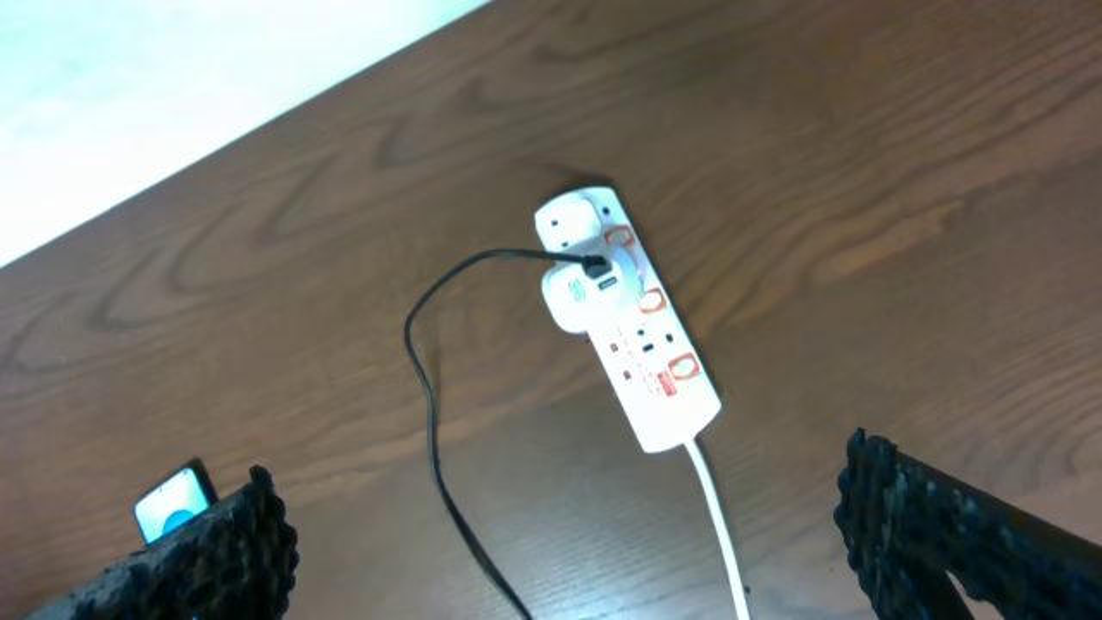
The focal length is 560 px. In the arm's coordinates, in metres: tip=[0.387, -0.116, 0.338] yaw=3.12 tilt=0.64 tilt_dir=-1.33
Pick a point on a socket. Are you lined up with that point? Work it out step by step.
Socket: at (629, 331)
Spot straight below the gripper: (634, 436)
Offset right in the picture ≈ -0.001 m
Offset up in the picture ≈ 0.078 m
Picture right, in the arm's axes = (cos(yaw), sin(yaw)) = (cos(3.12), sin(3.12)) = (-1.000, 0.022)
Picture up, in the arm's axes = (-sin(yaw), cos(yaw)) = (-0.022, -1.000)
Move = offset right × picture right + offset up × picture up = -0.001 × (-1.000, 0.022) + 0.078 × (-0.022, -1.000) = (-0.001, -0.078) m
Target = tip + move = (0.387, -0.116) + (-0.001, -0.078) = (0.386, -0.194) m
Distance to move = √((-0.001)² + (-0.078)²) = 0.078 m
Lined up (within 0.02 m)? 0.078 ≥ 0.02, so no
